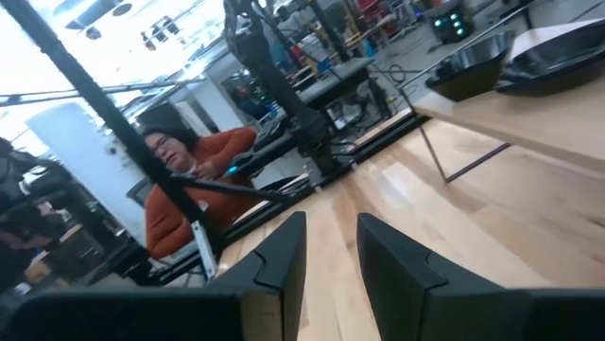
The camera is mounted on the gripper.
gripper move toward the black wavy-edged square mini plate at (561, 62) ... 0.217m right, 0.051m up, 0.190m forward.
